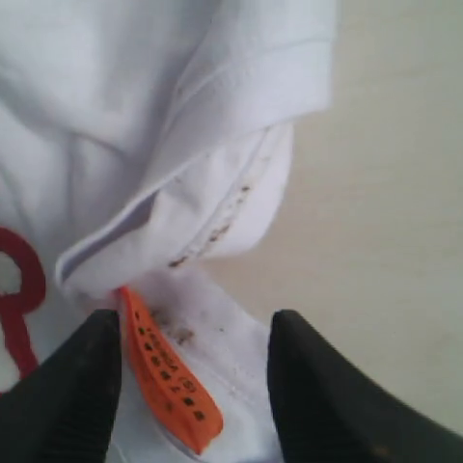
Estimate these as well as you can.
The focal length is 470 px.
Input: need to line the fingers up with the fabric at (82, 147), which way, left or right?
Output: left
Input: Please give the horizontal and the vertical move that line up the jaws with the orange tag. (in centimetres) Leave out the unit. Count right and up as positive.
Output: -0.3, -1.5
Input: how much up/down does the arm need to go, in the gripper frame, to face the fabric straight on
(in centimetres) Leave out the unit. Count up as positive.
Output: +3.9
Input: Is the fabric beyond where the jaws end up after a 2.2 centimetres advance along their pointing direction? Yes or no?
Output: yes
